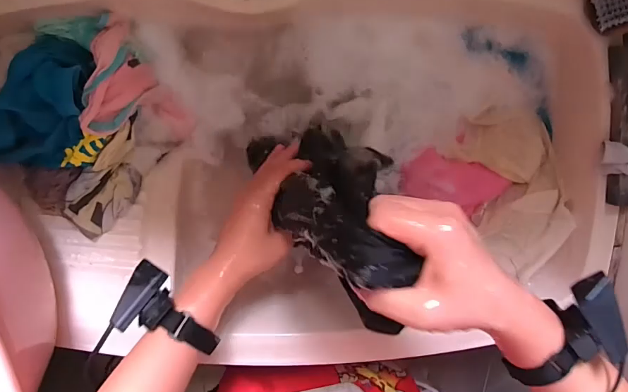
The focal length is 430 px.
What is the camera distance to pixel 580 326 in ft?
0.82

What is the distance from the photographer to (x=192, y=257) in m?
0.55

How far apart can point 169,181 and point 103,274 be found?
0.15m

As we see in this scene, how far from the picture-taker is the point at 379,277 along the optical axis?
24.7cm

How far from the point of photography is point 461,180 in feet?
1.82

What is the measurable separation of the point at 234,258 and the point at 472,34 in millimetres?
417

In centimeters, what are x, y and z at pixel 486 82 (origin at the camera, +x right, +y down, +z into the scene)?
(24.2, -15.0, 55.0)

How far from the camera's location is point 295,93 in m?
0.54

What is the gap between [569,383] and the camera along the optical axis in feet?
0.87

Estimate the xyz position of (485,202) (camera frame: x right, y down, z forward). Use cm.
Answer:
(23.9, 1.4, 57.3)

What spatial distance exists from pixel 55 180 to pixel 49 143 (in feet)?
0.18

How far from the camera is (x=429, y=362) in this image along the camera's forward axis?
4.437 ft

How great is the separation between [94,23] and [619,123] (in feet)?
2.19

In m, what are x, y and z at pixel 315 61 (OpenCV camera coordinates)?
(0.004, -0.169, 0.527)

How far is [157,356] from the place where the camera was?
13.45 inches

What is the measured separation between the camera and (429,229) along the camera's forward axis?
24.4cm
